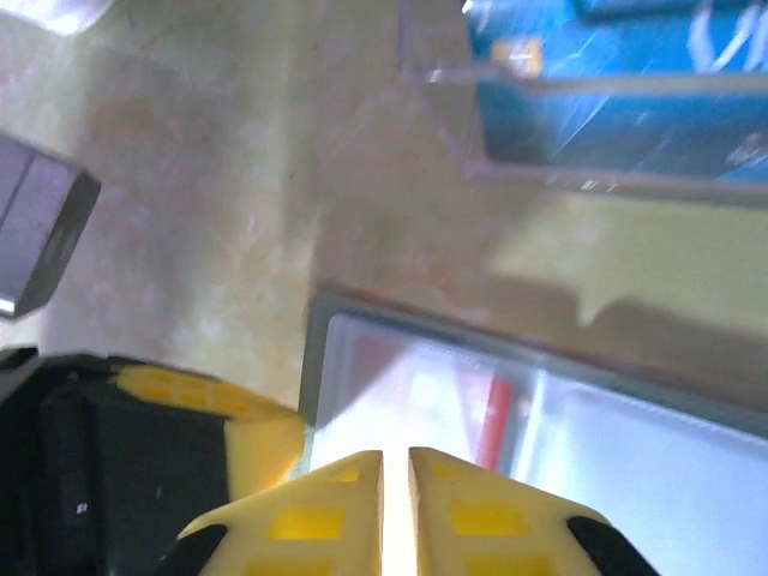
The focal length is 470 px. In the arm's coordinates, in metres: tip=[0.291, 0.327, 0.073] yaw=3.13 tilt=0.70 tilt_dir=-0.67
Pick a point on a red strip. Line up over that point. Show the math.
Red strip: pixel (493, 414)
Going straight down, the gripper lands at: (492, 408)
Offset right in the picture ≈ 0.000 m
Offset up in the picture ≈ -0.002 m
Picture right, in the arm's axes = (cos(yaw), sin(yaw)) = (cos(3.13), sin(3.13)) = (-1.000, 0.012)
Picture up, in the arm's axes = (-sin(yaw), cos(yaw)) = (-0.012, -1.000)
Move = offset right × picture right + offset up × picture up = 0.000 × (-1.000, 0.012) + (-0.002) × (-0.012, -1.000) = (0.000, 0.002) m
New position = tip + move = (0.291, 0.327) + (0.000, 0.002) = (0.291, 0.329) m
Length of the move = √(0.000² + 0.002²) = 0.002 m
Lined up before moving (within 0.02 m)? 0.002 < 0.02, so yes
